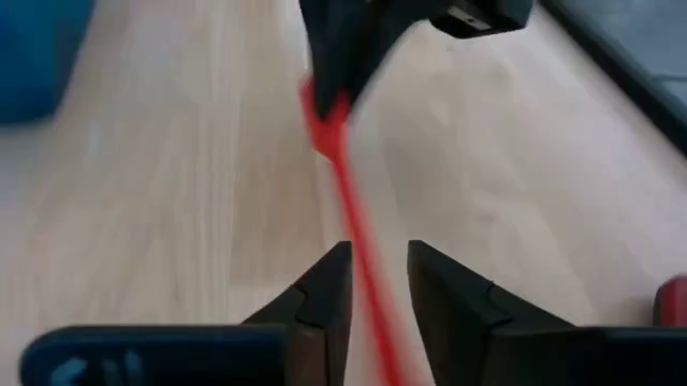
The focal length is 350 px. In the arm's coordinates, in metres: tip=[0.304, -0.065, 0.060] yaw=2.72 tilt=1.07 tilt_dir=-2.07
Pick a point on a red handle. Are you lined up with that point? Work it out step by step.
Red handle: pixel (360, 231)
Going straight down, the gripper lands at: (348, 326)
Offset right in the picture ≈ 0.007 m
Offset up in the picture ≈ 0.050 m
Picture right, in the arm's axes = (cos(yaw), sin(yaw)) = (cos(2.72), sin(2.72)) = (-0.912, 0.409)
Picture up, in the arm's axes = (-sin(yaw), cos(yaw)) = (-0.409, -0.912)
Move = offset right * picture right + offset up * picture up = 0.007 * (-0.912, 0.409) + 0.050 * (-0.409, -0.912) = (-0.027, -0.043) m
Target = tip + move = (0.304, -0.065) + (-0.027, -0.043) = (0.277, -0.108) m
Length of the move = sqrt((-0.027)^2 + (-0.043)^2) = 0.051 m
Lined up (within 0.02 m)? 0.051 >= 0.02, so no
